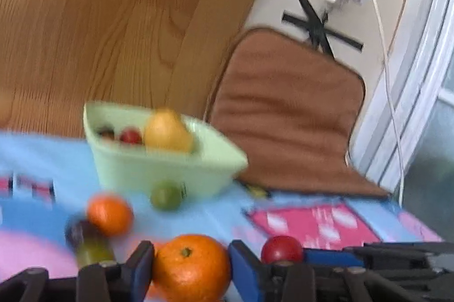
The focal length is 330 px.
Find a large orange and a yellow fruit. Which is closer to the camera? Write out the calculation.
Large orange: pixel (191, 266), depth ≈ 13.8 cm
Yellow fruit: pixel (166, 132), depth ≈ 40.1 cm
Compare the depths: 13.8 < 40.1
Answer: large orange
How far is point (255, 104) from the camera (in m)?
0.543
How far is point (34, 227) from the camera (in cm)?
23.4
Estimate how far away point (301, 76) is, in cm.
55.0
